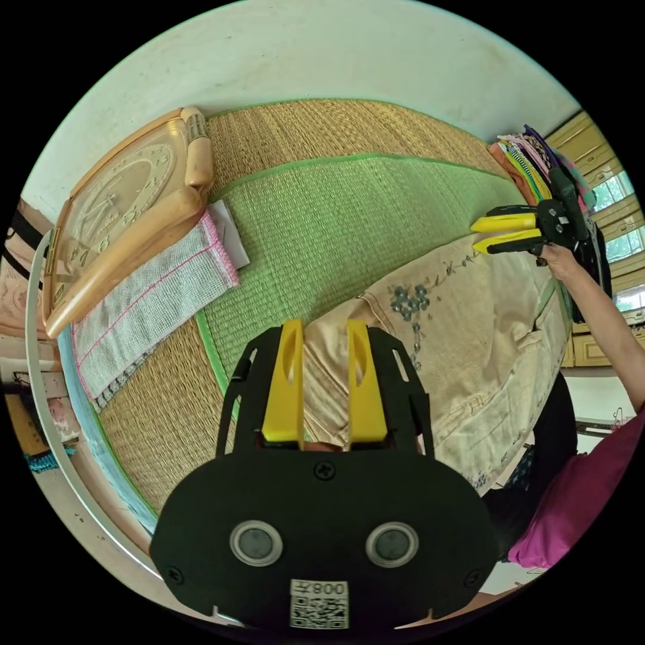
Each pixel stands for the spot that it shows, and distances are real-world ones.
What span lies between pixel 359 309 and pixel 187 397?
32.2cm

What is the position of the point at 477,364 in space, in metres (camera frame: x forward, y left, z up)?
(0.337, -0.331, -0.080)

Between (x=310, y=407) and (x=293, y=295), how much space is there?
17.9 centimetres

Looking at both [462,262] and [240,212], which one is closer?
[240,212]

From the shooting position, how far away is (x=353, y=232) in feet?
1.076

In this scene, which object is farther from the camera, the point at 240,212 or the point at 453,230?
the point at 453,230

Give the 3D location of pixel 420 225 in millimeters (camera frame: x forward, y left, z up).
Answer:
(360, -208, 231)

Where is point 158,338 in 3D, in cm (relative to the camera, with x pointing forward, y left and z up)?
(22.5, 26.7, -1.7)

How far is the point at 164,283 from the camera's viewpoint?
226mm

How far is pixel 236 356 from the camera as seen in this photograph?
0.901 ft

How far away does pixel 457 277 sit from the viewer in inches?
14.00

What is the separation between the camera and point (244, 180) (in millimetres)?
293

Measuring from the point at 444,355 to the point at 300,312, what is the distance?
11.21 inches

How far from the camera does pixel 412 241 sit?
0.352 m

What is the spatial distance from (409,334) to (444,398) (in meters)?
0.151

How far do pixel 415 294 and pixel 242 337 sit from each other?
0.310 m

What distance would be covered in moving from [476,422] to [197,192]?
69.6 cm

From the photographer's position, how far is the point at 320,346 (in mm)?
280

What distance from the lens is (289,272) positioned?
0.300m

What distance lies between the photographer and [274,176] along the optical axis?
306 mm
